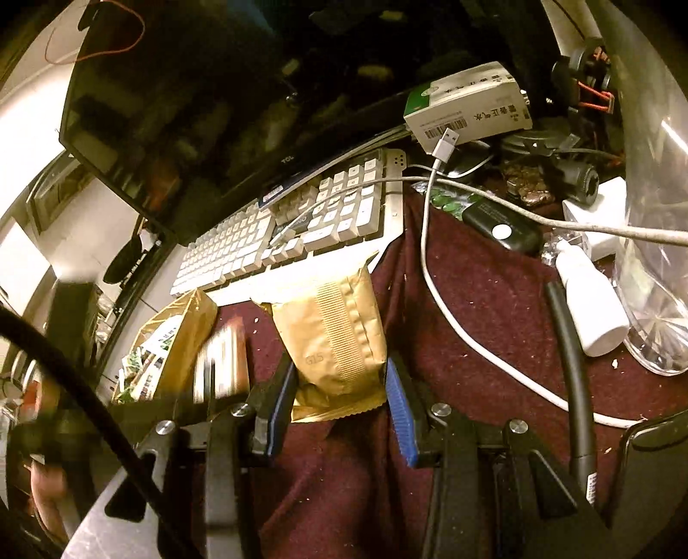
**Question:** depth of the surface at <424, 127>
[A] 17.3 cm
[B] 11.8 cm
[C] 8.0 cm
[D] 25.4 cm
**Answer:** A

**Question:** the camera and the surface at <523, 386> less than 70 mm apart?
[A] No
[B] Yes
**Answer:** A

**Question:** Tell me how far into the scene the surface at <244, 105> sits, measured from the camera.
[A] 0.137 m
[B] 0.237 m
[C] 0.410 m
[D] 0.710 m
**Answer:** B

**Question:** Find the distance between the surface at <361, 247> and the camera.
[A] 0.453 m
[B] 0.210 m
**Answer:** B

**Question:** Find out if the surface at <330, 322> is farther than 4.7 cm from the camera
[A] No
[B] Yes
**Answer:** B

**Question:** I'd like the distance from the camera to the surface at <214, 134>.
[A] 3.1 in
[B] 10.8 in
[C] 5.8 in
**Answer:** B

